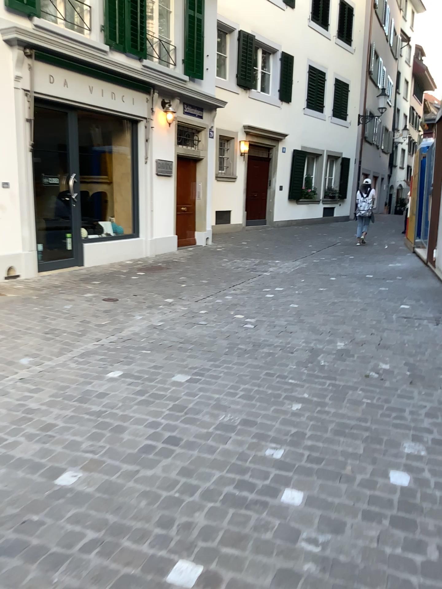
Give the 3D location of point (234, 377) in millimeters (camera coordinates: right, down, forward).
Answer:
(103, 627, 3434)

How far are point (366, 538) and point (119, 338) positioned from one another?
291 cm

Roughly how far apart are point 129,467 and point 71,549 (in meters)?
0.56

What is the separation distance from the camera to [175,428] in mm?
2691

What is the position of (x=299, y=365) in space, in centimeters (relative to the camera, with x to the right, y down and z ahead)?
(59, 58, 366)

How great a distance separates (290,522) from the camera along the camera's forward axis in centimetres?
193

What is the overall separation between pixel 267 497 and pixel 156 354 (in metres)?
1.99

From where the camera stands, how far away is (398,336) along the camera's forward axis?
4391mm

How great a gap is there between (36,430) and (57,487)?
0.61 m

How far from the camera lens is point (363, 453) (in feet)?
7.90

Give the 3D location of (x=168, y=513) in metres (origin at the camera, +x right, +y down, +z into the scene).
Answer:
(-0.21, 0.91, 1.99)

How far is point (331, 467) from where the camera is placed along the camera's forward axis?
7.53 feet

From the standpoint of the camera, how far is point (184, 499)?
208 centimetres

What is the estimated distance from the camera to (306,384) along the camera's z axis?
3307 millimetres

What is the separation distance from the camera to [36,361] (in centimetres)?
371

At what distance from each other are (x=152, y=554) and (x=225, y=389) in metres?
1.52

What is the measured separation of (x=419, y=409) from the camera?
2893mm

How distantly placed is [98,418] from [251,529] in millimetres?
1237
